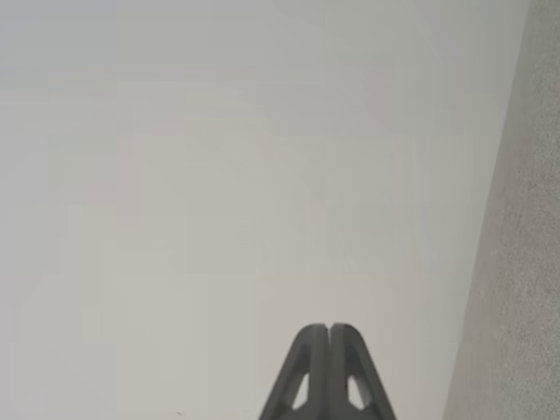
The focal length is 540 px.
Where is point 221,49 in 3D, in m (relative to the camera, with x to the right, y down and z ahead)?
(-0.055, -0.153, 0.530)

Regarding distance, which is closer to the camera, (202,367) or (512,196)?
(512,196)

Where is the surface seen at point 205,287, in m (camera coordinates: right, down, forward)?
(-0.082, 0.088, 0.602)

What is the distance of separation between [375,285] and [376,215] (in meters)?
0.083

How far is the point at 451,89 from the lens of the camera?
0.538 m

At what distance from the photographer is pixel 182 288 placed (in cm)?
60.5

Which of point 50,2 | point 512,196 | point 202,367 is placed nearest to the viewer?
point 512,196

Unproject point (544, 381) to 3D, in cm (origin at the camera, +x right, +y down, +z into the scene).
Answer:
(13.8, 9.0, 26.4)

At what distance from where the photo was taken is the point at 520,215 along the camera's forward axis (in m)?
0.310

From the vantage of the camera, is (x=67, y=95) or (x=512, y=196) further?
(x=67, y=95)

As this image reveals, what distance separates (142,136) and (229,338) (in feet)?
0.801

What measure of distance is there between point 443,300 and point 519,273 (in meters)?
0.315

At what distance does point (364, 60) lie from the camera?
1.740 feet

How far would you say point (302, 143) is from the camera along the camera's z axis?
553 millimetres

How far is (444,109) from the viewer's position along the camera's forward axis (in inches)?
21.46

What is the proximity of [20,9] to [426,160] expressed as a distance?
1.353 ft

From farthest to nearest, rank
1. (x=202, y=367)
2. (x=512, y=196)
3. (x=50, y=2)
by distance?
(x=202, y=367)
(x=50, y=2)
(x=512, y=196)

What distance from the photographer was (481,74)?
1.745 feet

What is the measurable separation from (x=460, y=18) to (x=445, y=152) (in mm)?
130

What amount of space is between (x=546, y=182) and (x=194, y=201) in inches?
14.85

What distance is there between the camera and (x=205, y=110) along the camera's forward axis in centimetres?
54.9

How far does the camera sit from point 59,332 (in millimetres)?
640
